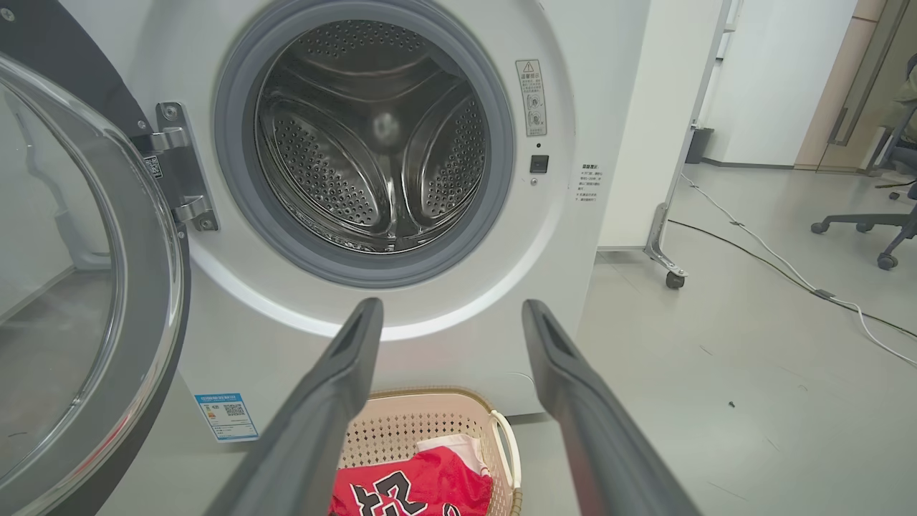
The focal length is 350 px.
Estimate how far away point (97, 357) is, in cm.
24.5
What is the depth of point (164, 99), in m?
0.332
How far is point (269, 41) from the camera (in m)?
0.315
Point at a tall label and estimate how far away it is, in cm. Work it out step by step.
Pixel: (530, 97)
Endpoints: (527, 60), (538, 135)
Span in the image = sqrt((538 - 527)^2 + (135 - 60)^2) = 76 px
Real span ≈ 7.7 cm
Depth = focal length * real span / span in the image = 350 * 7.7 / 76 = 35.5 cm
